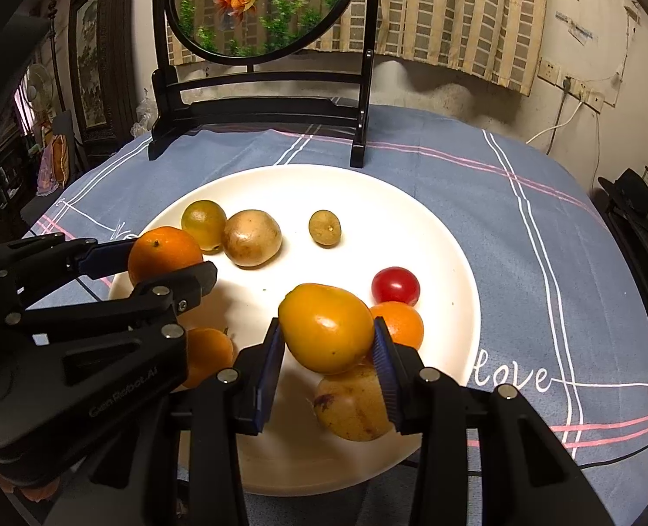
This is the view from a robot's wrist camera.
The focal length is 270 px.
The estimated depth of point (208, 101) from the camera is 36.1cm.
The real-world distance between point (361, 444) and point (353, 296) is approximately 7.7cm.
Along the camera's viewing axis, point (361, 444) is 11.1cm out.
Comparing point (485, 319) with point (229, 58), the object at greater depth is point (229, 58).
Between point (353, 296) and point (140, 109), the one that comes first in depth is point (353, 296).
